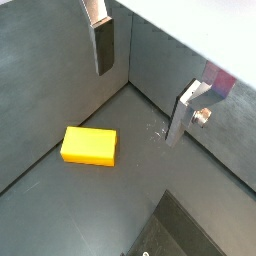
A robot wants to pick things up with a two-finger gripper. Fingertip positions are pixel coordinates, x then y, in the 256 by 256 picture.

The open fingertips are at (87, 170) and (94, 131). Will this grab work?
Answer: Yes

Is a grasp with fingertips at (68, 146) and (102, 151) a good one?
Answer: No

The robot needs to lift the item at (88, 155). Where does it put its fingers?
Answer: [[94, 177], [102, 127]]

